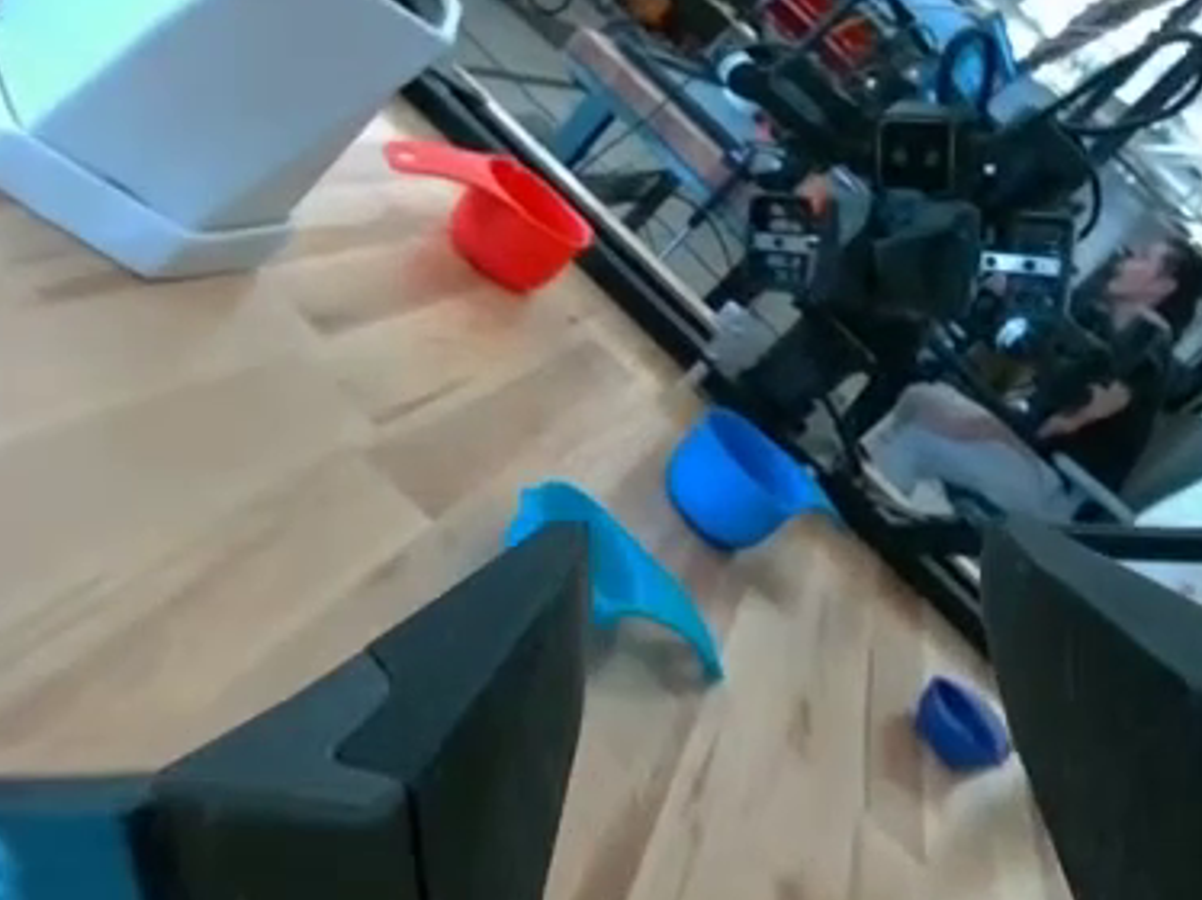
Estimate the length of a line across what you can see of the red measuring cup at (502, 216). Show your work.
Real size ≈ 10.6 cm
Edge pixels: (427, 141), (557, 271)
Size in pixels = √((557 - 427)² + (271 - 141)²) = 184 px
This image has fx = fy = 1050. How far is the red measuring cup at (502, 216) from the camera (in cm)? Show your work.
Depth = focal length · real size / size in pixels = 1050 · 10.6 / 184 = 60.5 cm
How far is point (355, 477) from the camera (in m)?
0.389
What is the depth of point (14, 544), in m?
0.265
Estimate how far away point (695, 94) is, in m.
1.979
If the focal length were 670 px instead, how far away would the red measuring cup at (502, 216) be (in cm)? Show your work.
Depth = focal length · real size / size in pixels = 670 · 10.6 / 184 = 38.6 cm
